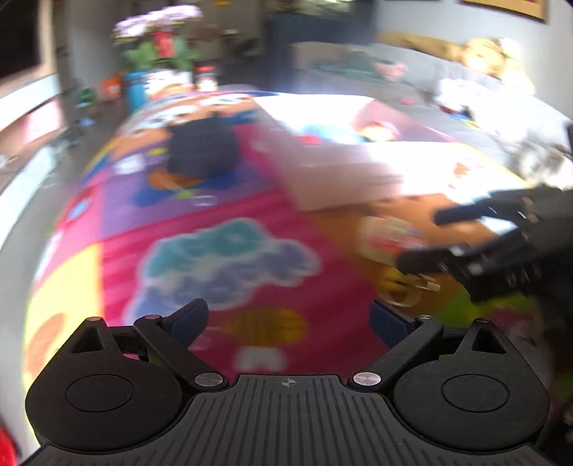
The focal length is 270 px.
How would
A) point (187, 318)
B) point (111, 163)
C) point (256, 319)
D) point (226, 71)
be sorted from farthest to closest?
point (226, 71) → point (111, 163) → point (256, 319) → point (187, 318)

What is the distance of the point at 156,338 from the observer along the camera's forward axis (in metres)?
0.08

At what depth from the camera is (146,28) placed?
0.77m

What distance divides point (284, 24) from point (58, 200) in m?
2.10

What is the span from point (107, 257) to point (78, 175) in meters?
1.77

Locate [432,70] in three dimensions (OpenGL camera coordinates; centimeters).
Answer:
(94.3, 108.4, -131.3)

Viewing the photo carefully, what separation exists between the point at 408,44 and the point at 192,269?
2105 millimetres

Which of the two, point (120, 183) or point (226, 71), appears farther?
point (226, 71)

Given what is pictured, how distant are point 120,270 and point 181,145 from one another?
0.16 m

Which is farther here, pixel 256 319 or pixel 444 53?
pixel 444 53

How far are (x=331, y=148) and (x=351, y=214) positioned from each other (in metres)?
0.07

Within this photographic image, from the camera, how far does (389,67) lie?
143.5cm

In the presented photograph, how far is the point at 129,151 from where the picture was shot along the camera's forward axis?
355mm

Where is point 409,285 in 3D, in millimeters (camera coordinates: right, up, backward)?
(98, -39, -198)

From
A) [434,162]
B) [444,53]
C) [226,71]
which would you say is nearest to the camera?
[434,162]

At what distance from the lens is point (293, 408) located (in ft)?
0.16

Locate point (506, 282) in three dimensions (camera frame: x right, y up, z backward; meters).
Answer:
(0.106, -0.022, -0.097)

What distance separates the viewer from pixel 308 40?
1.81m

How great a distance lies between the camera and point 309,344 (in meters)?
0.16

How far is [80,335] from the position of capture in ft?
0.22

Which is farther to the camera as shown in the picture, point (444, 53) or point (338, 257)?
point (444, 53)

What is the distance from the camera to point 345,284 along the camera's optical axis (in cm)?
19.9

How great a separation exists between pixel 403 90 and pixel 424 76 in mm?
386
